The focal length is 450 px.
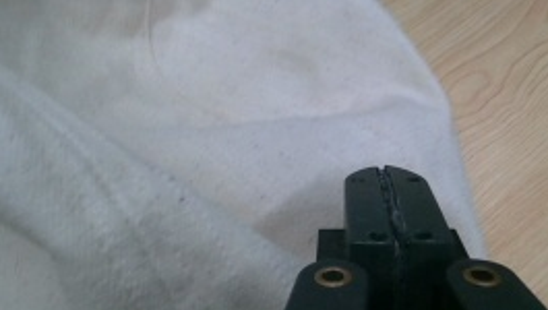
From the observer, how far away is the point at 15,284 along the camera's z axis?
14.2 cm

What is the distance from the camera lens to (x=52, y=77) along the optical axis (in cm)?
19.7

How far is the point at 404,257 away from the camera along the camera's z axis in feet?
0.253

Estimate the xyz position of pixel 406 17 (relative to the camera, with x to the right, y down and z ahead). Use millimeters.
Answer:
(63, -66, 211)

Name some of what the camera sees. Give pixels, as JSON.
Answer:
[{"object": "cap", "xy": [104, 139]}]

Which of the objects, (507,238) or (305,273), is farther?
(507,238)

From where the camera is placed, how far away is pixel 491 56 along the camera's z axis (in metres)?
0.197

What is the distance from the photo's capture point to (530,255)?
0.492 ft

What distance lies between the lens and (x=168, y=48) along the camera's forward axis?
20.3 centimetres

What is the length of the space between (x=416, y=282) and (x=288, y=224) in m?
0.084

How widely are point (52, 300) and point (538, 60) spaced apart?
0.698 ft

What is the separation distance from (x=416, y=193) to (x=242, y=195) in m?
0.082

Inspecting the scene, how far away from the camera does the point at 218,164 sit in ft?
0.564

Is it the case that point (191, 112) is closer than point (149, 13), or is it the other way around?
point (191, 112)

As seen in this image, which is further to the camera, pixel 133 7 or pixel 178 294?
pixel 133 7

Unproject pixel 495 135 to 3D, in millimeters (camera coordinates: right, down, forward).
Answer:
(91, -8, 176)

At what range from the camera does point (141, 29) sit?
0.679 feet

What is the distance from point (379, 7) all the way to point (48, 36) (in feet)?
0.472
